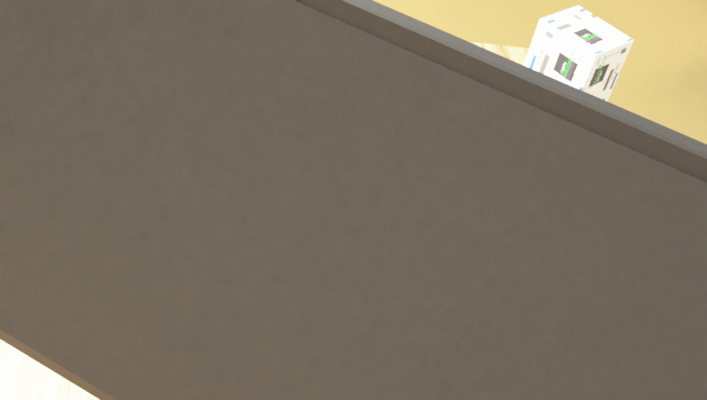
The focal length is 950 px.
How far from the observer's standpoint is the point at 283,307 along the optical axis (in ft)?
1.493

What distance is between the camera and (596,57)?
0.903 metres

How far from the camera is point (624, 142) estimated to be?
12.75 inches

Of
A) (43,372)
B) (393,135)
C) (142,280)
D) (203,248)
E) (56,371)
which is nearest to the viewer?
(393,135)

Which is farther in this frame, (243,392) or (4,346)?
(4,346)

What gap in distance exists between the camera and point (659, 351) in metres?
0.362

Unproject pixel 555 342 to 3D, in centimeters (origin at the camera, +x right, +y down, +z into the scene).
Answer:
(8.2, 5.8, 38.4)

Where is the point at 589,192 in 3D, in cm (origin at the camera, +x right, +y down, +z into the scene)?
(8.5, -0.3, 34.0)

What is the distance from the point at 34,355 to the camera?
1.955ft

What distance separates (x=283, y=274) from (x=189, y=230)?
2.10 inches

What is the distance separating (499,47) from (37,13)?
3.050 ft

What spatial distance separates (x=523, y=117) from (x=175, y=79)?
0.157m

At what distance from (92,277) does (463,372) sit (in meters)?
0.218

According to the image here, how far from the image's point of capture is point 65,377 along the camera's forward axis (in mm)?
592

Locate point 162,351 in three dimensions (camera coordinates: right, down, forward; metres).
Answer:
(-0.106, 0.083, 0.524)

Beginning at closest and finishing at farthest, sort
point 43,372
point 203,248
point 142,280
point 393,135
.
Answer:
point 393,135, point 203,248, point 142,280, point 43,372

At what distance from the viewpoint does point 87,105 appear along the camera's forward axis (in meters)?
0.446

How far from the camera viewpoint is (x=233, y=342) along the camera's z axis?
0.488 metres

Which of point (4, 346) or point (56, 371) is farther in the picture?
point (4, 346)

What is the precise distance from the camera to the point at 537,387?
402 mm

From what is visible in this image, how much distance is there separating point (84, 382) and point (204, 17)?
0.960ft

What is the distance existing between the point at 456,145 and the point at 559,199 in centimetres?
4.3

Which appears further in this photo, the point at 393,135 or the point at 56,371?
the point at 56,371
